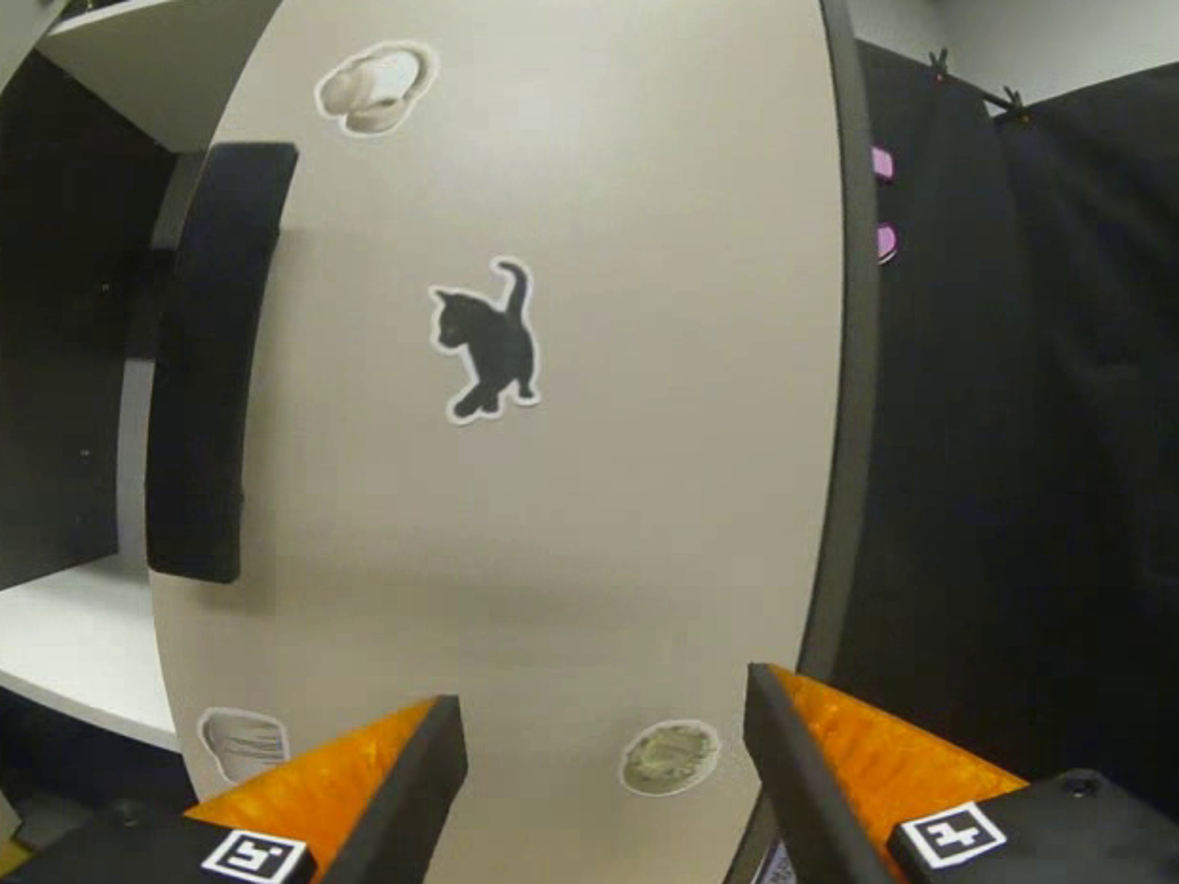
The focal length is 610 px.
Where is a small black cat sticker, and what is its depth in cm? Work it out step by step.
Location: (482, 329)
Edges: (436, 345), (533, 335)
Span in the image = sqrt((533 - 436)**2 + (345 - 335)**2) = 98 px
Real span ~ 3.3 cm
Distance from the camera = focal length * real span / span in the image = 610 * 3.3 / 98 = 20.5 cm
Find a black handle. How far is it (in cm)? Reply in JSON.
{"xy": [246, 173], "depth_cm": 14.8}
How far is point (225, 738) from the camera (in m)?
0.183
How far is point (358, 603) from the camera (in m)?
0.194
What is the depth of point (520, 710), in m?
0.208
